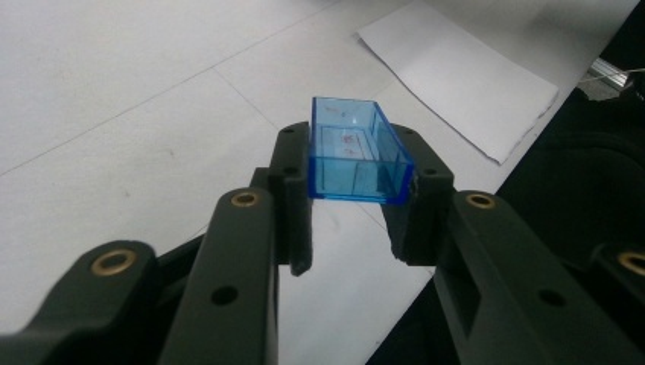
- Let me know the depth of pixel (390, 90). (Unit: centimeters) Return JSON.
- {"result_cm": 24.9}
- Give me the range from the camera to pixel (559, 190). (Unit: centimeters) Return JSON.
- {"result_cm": 23.7}
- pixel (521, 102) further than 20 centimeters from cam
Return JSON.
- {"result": true}
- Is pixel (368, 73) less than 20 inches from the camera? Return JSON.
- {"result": true}
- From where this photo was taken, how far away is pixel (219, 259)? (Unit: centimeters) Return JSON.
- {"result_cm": 6.2}
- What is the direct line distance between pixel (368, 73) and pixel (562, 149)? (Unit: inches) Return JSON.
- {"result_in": 6.5}
